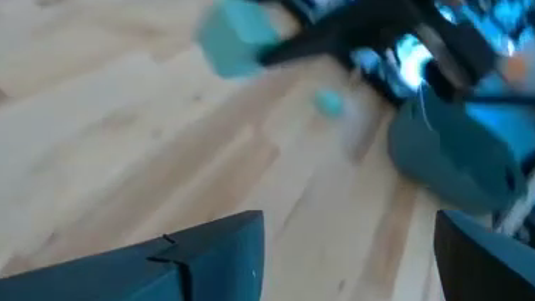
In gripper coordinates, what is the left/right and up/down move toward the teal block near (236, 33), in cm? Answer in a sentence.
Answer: The gripper should go 4.6 cm to the left and 3.3 cm up.
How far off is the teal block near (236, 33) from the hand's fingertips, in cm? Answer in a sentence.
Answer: The gap between the jaw tips and the teal block near (236, 33) is about 14.6 cm.
